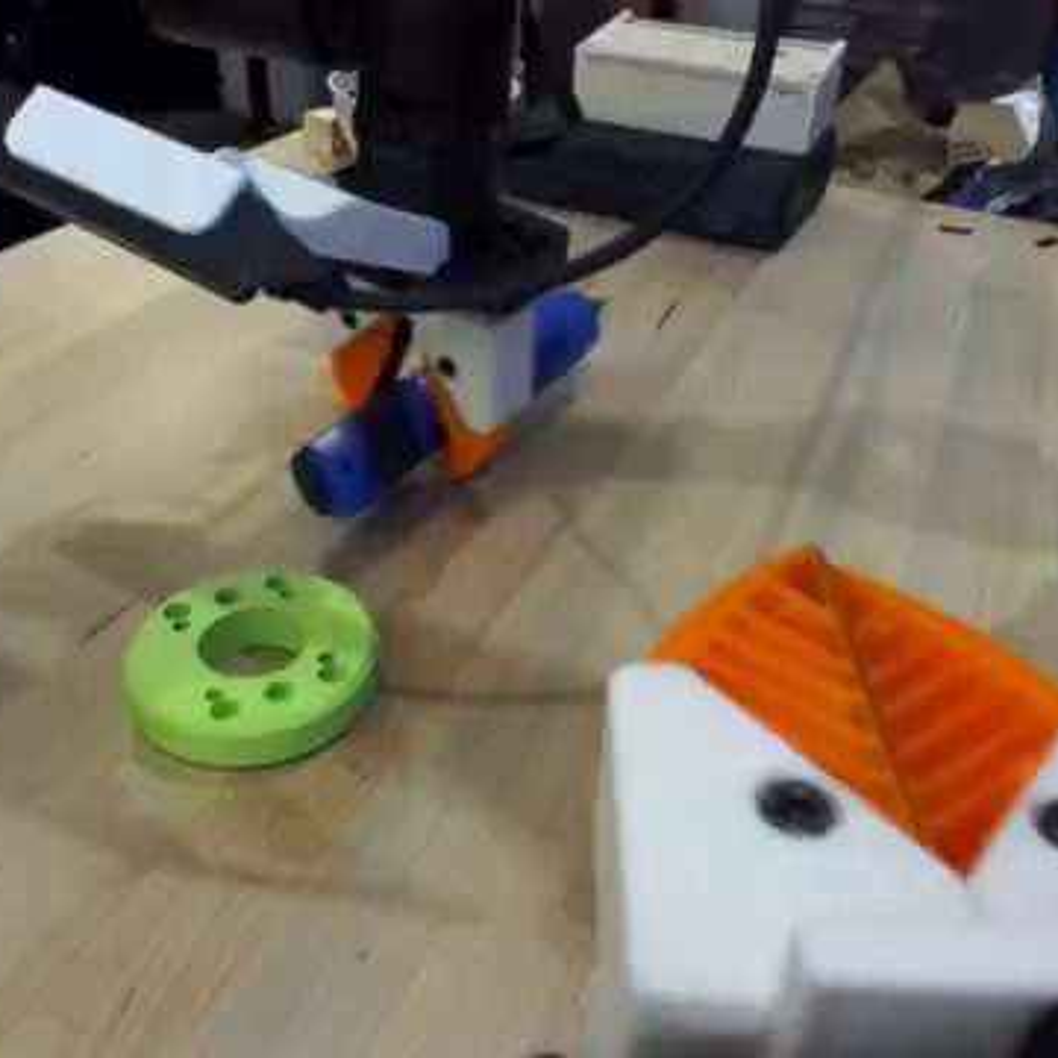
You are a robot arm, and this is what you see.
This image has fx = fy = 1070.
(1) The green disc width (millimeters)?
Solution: Probably around 86 millimetres.
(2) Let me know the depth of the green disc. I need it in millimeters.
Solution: Roughly 401 millimetres.
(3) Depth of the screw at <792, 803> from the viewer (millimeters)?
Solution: I'd estimate 113 millimetres.
